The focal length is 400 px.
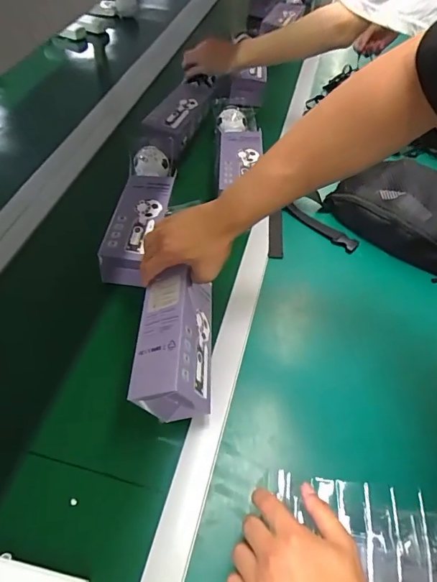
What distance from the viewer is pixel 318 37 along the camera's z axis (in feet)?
2.313

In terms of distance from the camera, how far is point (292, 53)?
746 mm

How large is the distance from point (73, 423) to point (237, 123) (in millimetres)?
638

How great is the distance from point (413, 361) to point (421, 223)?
0.741ft

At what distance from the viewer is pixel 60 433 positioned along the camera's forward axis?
48.8 cm

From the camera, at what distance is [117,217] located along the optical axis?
612 mm

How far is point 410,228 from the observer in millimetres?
638

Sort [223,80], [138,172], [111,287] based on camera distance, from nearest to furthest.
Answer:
[111,287]
[138,172]
[223,80]

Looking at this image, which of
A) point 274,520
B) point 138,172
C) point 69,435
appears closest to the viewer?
point 274,520

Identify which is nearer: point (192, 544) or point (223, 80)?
point (192, 544)

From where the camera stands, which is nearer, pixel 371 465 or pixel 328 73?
pixel 371 465

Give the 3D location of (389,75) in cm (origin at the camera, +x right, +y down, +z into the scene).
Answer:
(14.9, -18.7, 35.0)

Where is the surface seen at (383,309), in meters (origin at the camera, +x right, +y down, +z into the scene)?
(0.262, 0.029, 0.641)

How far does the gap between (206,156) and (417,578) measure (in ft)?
2.429

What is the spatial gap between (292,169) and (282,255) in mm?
262

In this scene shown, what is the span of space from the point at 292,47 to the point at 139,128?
317 mm

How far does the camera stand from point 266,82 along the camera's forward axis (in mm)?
907

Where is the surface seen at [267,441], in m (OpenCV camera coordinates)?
(0.060, 0.185, 0.496)

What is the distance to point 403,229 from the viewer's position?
2.087 ft

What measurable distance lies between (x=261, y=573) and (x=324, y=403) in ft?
0.881

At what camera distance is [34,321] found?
2.006ft

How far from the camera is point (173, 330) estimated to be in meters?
0.470

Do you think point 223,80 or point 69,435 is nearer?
point 69,435
